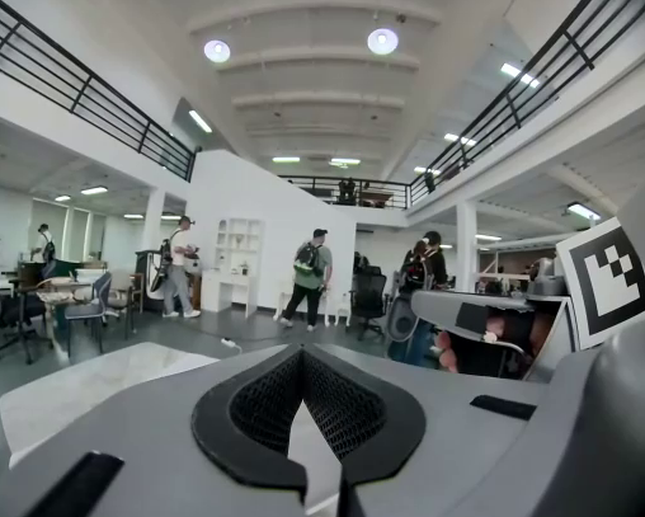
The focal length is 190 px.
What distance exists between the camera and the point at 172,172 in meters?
3.31

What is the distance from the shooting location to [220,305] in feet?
10.32

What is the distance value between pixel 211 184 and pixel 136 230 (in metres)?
5.16

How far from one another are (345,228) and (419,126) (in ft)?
11.70

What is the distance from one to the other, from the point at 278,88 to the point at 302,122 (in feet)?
4.85

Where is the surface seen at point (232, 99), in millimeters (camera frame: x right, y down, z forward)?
(-2622, -4937, 4443)

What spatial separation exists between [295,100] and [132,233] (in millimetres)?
7551

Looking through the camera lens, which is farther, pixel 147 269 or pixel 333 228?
pixel 333 228

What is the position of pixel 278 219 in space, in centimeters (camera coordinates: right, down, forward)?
(-86.0, -78.5, 368.0)

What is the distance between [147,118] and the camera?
2.17 m

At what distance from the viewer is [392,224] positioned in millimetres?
5108

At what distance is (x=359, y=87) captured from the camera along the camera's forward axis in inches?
165.60

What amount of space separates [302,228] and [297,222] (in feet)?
0.47

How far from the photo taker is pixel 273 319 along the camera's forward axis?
128.68 inches

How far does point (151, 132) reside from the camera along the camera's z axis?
2.36 meters

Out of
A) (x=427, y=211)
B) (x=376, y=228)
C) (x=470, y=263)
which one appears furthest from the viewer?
(x=376, y=228)

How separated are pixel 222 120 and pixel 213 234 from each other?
379.8cm

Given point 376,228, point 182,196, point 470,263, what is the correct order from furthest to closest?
1. point 376,228
2. point 182,196
3. point 470,263

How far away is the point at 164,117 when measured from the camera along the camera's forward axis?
8.653 ft

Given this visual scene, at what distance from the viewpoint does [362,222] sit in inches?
198.61

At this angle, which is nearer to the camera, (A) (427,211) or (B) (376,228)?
(A) (427,211)

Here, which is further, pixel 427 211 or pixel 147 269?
pixel 427 211

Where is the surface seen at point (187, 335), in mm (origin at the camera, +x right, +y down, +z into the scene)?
(-1688, 1017, 1995)
